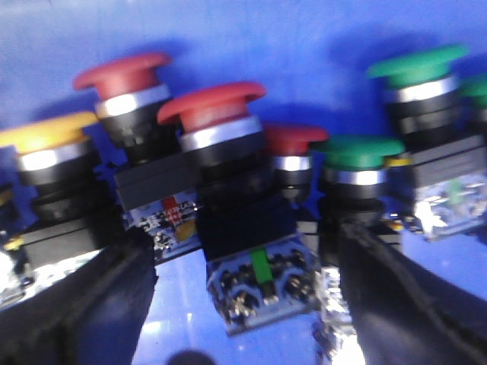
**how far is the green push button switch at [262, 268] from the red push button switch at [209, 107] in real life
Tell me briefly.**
Looks like 54 mm.

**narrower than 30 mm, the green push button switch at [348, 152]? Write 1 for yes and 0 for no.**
1

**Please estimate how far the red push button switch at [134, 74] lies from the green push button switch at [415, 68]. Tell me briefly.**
Best guess: 106 mm.

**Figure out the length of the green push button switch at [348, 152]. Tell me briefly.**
Maybe 31 mm.

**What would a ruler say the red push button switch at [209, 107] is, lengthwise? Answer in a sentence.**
It's about 38 mm long.

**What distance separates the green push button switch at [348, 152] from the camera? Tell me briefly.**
About 144 mm from the camera.

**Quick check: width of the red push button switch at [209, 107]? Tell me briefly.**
About 12 mm.

